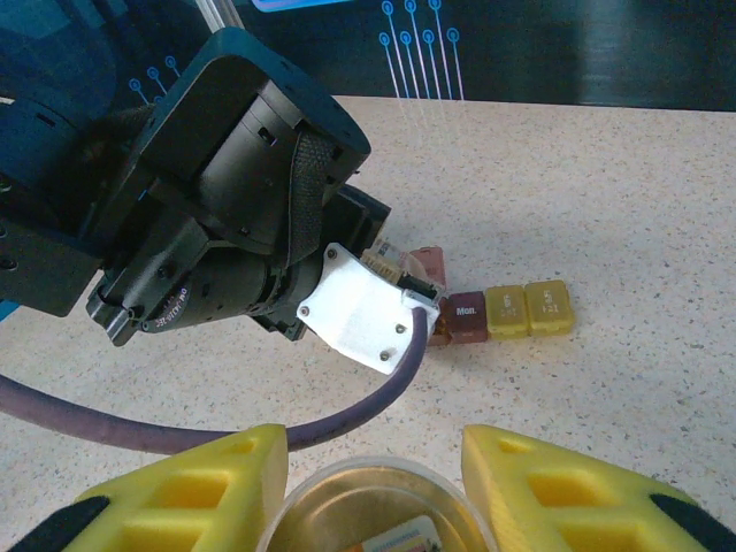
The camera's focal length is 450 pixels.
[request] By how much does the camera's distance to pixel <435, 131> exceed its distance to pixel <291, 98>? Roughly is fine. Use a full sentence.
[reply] With pixel <291, 98> set to zero depth, pixel <435, 131> sits at 42 cm.
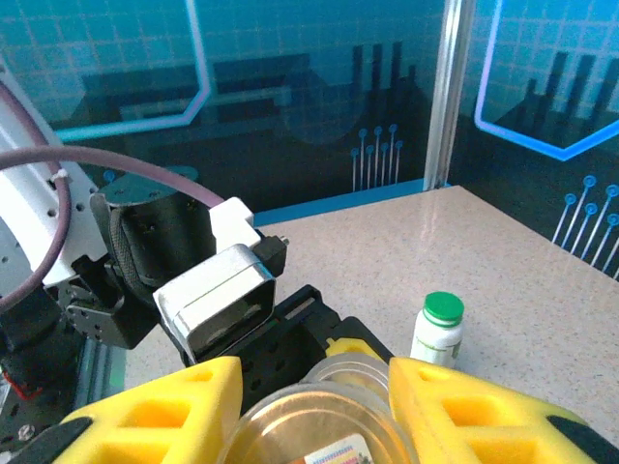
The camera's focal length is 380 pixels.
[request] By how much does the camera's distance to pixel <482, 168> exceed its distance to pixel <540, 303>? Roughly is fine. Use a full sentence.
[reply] With pixel <540, 303> set to zero depth, pixel <482, 168> sits at 26 cm.
